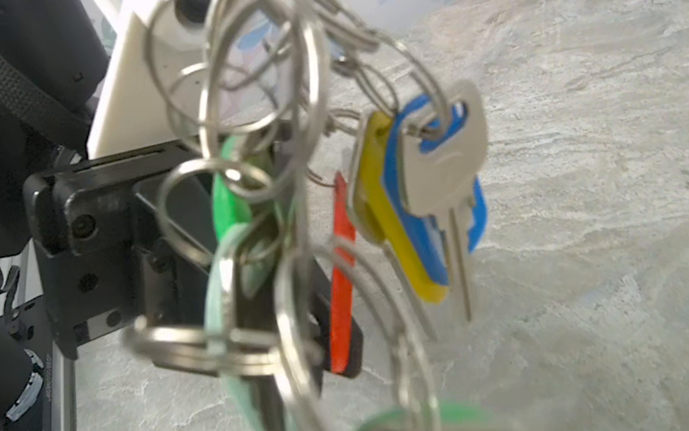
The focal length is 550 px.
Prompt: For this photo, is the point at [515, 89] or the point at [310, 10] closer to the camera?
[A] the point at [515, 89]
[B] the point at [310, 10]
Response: [B]

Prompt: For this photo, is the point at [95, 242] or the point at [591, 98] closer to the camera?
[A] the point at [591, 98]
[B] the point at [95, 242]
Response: [B]

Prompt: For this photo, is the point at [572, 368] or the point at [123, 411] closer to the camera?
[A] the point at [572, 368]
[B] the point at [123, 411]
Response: [A]

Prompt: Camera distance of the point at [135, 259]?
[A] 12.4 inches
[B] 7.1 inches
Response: [B]

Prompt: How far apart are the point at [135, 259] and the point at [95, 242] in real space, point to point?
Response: 0.6 inches

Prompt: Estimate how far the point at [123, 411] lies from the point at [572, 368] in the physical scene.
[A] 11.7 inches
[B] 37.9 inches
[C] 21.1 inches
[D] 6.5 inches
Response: [A]

